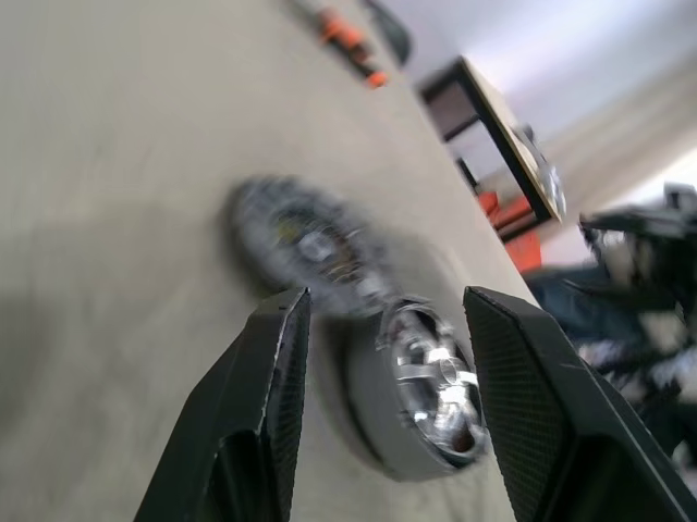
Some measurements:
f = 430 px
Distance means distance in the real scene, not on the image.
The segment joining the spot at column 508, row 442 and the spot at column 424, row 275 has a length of 266 millimetres.
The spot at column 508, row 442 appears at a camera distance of 80 millimetres.
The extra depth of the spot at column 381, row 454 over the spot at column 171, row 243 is 31 millimetres.
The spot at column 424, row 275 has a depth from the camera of 344 millimetres.
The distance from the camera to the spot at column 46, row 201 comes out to 131 millimetres.
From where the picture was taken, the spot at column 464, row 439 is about 209 millimetres away.
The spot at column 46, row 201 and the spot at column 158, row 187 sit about 44 millimetres from each other.
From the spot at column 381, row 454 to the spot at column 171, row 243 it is 129 millimetres.
